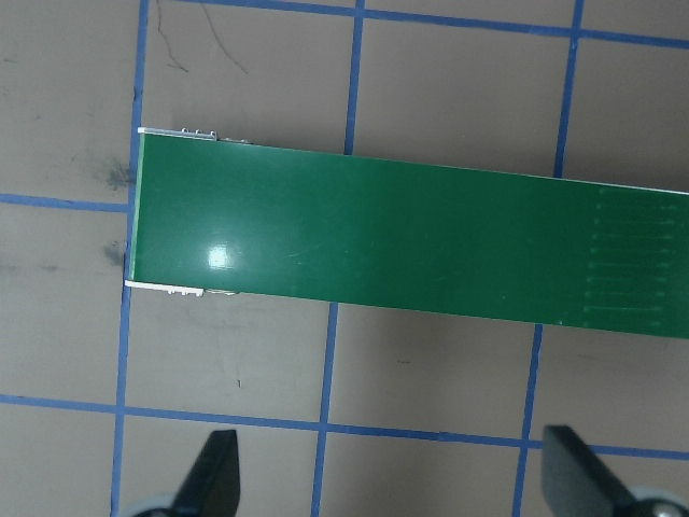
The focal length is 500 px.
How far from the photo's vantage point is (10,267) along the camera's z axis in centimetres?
57.5

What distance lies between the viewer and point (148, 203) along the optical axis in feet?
1.63

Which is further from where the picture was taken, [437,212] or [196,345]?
[196,345]

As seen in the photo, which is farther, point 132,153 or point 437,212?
point 132,153

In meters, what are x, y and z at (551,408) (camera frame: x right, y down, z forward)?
(0.238, 0.181, 0.589)

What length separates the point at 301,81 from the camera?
562 mm

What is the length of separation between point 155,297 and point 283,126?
247mm

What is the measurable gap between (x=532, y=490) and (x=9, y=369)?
638 millimetres

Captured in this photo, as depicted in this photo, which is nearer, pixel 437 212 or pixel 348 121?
pixel 437 212

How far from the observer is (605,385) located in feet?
1.93

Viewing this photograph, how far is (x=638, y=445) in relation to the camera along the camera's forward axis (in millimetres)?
592

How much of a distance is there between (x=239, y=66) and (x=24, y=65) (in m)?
0.24

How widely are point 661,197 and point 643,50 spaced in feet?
0.61

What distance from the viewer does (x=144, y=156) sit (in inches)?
19.42

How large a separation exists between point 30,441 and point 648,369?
2.421 feet

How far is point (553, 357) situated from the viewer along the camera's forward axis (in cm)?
58.4

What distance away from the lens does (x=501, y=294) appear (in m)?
0.50

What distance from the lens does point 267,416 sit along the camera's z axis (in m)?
0.59

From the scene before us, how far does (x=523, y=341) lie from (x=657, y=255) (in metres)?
0.17

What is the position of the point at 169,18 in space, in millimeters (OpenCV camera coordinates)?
(-203, -266, 557)

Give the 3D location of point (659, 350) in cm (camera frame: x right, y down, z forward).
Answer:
(36.4, 11.2, 58.4)
